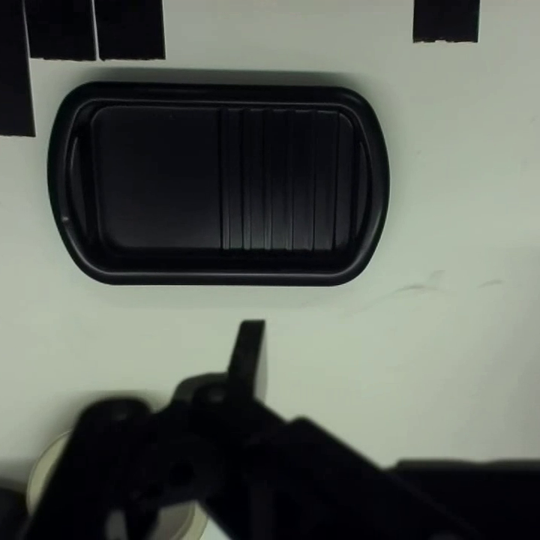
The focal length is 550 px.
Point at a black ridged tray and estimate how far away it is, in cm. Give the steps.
Pixel: (219, 180)
Edge pixels: (48, 183), (388, 185)
Span in pixels = sqrt((388 - 48)**2 + (185 - 183)**2) = 340 px
Actual span ~ 26.1 cm
Depth = focal length * actual span / span in pixels = 550 * 26.1 / 340 = 42.2 cm
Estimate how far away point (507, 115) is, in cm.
43.5
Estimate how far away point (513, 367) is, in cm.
49.4
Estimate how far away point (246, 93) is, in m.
0.418
